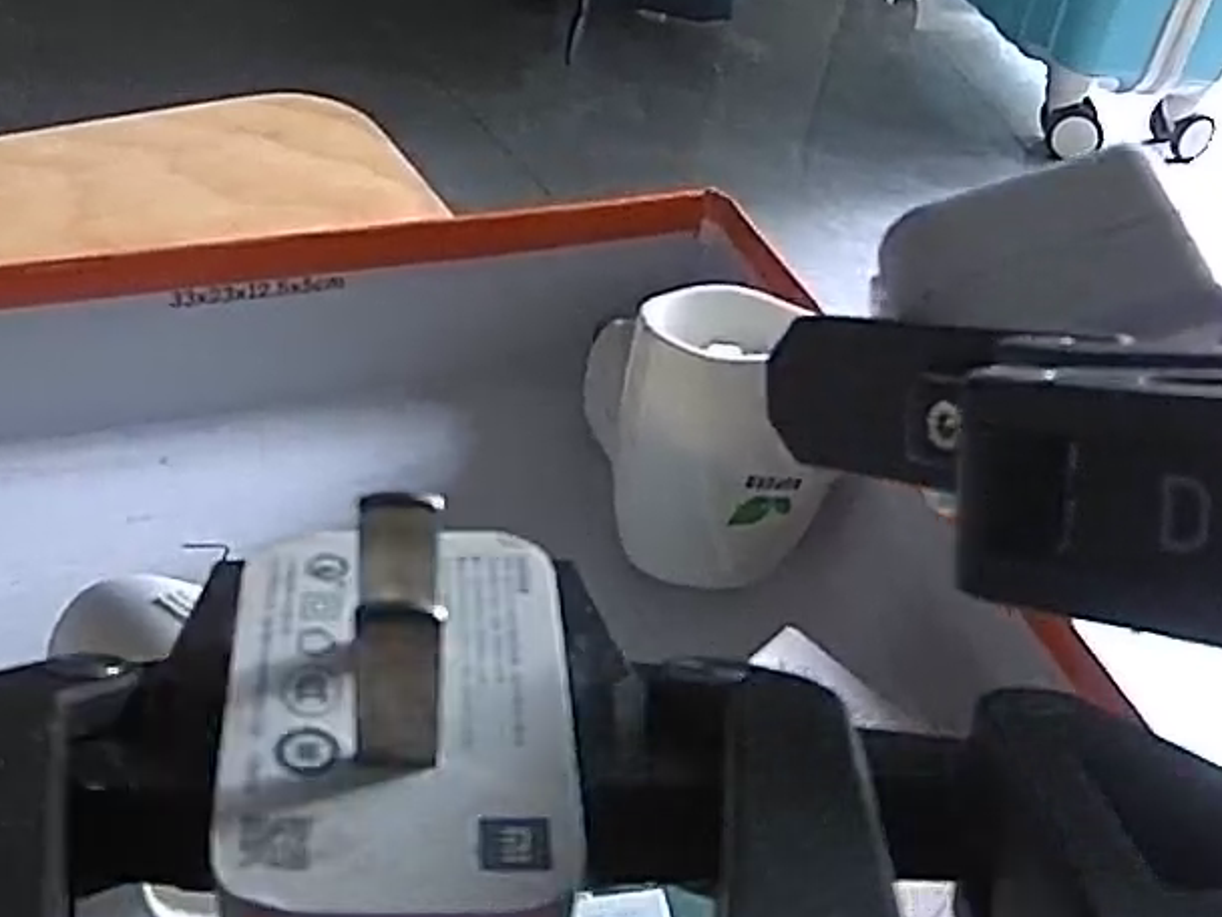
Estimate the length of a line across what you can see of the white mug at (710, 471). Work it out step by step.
Real size ≈ 6.3 cm
Opposite edges: (685, 289), (726, 588)
Size in the image = sqrt((726 - 685)^2 + (588 - 289)^2) = 302 px
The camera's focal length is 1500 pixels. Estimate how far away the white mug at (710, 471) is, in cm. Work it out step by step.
Depth = focal length * real size / size in the image = 1500 * 6.3 / 302 = 31.3 cm
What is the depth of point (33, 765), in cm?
8.6
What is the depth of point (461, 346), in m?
0.344
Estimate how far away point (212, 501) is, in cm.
31.5
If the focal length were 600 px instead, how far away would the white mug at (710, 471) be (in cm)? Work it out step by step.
Depth = focal length * real size / size in the image = 600 * 6.3 / 302 = 12.5 cm
